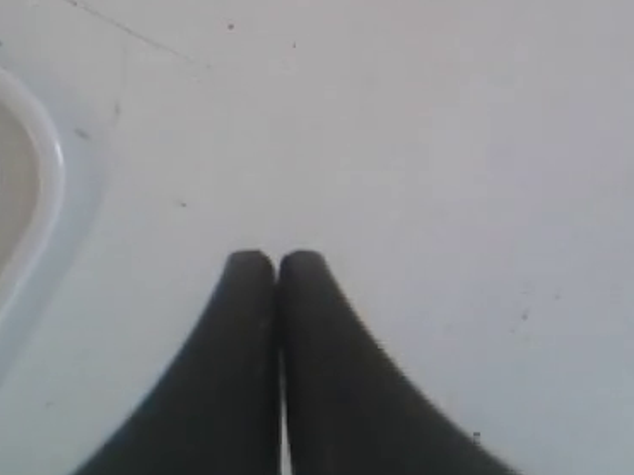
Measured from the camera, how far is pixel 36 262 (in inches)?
8.09

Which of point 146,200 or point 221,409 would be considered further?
point 146,200

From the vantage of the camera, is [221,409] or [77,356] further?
[77,356]

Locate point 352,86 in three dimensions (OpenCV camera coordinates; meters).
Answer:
(0.009, -0.038, 0.209)

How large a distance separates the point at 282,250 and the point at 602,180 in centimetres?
8.2

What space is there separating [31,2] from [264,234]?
0.08 meters

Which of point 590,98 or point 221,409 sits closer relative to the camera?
point 221,409

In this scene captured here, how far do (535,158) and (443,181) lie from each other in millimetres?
24

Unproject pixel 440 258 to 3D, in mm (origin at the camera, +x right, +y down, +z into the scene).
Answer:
(31, 5, 216)

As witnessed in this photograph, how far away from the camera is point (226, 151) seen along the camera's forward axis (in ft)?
0.68

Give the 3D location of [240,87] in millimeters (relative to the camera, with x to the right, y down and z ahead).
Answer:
(-19, -37, 206)

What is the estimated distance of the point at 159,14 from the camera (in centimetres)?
20.2

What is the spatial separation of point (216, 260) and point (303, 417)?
4.84 inches

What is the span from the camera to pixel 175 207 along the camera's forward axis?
0.681ft

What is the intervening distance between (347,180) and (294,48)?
0.04 meters

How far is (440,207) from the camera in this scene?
0.703 feet

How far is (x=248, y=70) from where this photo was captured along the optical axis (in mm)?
206

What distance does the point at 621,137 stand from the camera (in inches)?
8.55

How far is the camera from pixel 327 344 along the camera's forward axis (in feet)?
0.34

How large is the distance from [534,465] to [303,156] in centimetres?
9.6

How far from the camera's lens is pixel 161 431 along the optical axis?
0.08m
